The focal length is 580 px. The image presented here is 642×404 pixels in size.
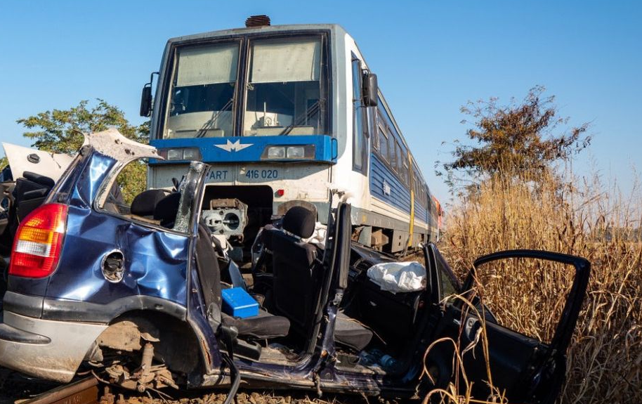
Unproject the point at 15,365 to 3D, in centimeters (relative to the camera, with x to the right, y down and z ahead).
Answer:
(-152, 81, 279)

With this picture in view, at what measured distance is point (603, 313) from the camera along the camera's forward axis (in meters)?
3.96

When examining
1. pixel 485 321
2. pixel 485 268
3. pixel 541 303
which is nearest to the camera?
pixel 485 321

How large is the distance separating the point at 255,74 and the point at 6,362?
5.05 m

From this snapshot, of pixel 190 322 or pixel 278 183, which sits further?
pixel 278 183

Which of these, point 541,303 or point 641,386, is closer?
point 641,386

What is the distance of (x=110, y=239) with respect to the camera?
294 cm

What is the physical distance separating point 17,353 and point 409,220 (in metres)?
11.9

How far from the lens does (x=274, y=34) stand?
722 centimetres

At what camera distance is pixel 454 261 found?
8.58 meters

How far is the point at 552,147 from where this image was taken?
14.8m

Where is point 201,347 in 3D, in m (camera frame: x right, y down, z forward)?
(-0.67, 0.81, 3.19)

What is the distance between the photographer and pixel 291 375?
351 centimetres

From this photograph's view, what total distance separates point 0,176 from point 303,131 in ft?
11.9

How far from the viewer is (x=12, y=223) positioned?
3.72 metres

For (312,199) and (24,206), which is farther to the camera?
(312,199)

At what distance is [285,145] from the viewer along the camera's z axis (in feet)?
22.3

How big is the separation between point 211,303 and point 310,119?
12.9 ft

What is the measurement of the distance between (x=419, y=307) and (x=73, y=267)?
2347mm

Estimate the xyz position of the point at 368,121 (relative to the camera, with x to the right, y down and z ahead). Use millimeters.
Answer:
(681, -1169, 8357)

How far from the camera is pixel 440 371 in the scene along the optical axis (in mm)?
3671

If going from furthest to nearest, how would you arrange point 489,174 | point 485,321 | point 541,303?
point 489,174
point 541,303
point 485,321

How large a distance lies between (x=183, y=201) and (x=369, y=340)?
175 centimetres
